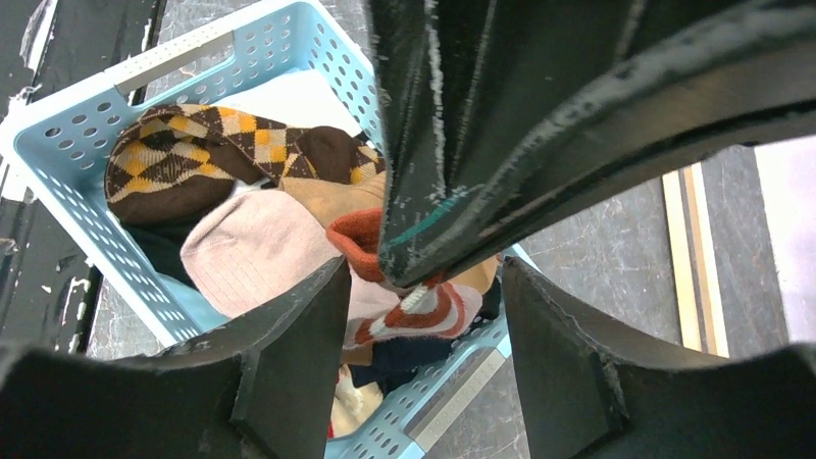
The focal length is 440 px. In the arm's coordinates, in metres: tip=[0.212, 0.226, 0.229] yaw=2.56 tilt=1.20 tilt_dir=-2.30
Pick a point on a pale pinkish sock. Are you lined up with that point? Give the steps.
Pale pinkish sock: at (256, 255)
Spot straight below the gripper: (425, 265)
Offset right in the image ≈ -0.054 m
Offset up in the image ≈ 0.026 m
Image right, in the arm's axes = (cos(yaw), sin(yaw)) = (cos(2.56), sin(2.56)) = (-0.836, 0.549)
Image up, in the arm's axes = (-sin(yaw), cos(yaw)) = (-0.549, -0.836)
Move = offset right * image right + offset up * image up = -0.054 * (-0.836, 0.549) + 0.026 * (-0.549, -0.836) = (0.031, -0.051) m
New position = tip + move = (0.212, 0.226) + (0.031, -0.051) = (0.243, 0.175) m
Distance to move = sqrt(0.031^2 + (-0.051)^2) = 0.060 m
Lined up (within 0.02 m)? 0.060 >= 0.02, so no
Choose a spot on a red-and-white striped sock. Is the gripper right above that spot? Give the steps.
Red-and-white striped sock: at (427, 311)
Spot straight below the gripper: (425, 265)
Offset right in the image ≈ -0.009 m
Offset up in the image ≈ -0.018 m
Image right, in the arm's axes = (cos(yaw), sin(yaw)) = (cos(2.56), sin(2.56)) = (-0.836, 0.549)
Image up, in the arm's axes = (-sin(yaw), cos(yaw)) = (-0.549, -0.836)
Move = offset right * image right + offset up * image up = -0.009 * (-0.836, 0.549) + (-0.018) * (-0.549, -0.836) = (0.017, 0.010) m
New position = tip + move = (0.212, 0.226) + (0.017, 0.010) = (0.229, 0.236) m
Distance to move = sqrt(0.017^2 + 0.010^2) = 0.01972 m
Lined up (within 0.02 m)? 0.01972 < 0.02, so yes
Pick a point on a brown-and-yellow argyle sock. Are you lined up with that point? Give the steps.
Brown-and-yellow argyle sock: at (195, 153)
Spot straight below the gripper: (425, 265)
Offset right in the image ≈ -0.105 m
Offset up in the image ≈ 0.107 m
Image right, in the arm's axes = (cos(yaw), sin(yaw)) = (cos(2.56), sin(2.56)) = (-0.836, 0.549)
Image up, in the arm's axes = (-sin(yaw), cos(yaw)) = (-0.549, -0.836)
Move = offset right * image right + offset up * image up = -0.105 * (-0.836, 0.549) + 0.107 * (-0.549, -0.836) = (0.029, -0.147) m
New position = tip + move = (0.212, 0.226) + (0.029, -0.147) = (0.241, 0.079) m
Distance to move = sqrt(0.029^2 + (-0.147)^2) = 0.150 m
Lined up (within 0.02 m)? 0.150 >= 0.02, so no
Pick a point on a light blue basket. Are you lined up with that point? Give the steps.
Light blue basket: at (56, 138)
Spot straight below the gripper: (425, 265)
Offset right in the image ≈ -0.172 m
Offset up in the image ≈ 0.088 m
Image right, in the arm's axes = (cos(yaw), sin(yaw)) = (cos(2.56), sin(2.56)) = (-0.836, 0.549)
Image up, in the arm's axes = (-sin(yaw), cos(yaw)) = (-0.549, -0.836)
Move = offset right * image right + offset up * image up = -0.172 * (-0.836, 0.549) + 0.088 * (-0.549, -0.836) = (0.095, -0.168) m
New position = tip + move = (0.212, 0.226) + (0.095, -0.168) = (0.307, 0.058) m
Distance to move = sqrt(0.095^2 + (-0.168)^2) = 0.193 m
Lined up (within 0.02 m)? 0.193 >= 0.02, so no
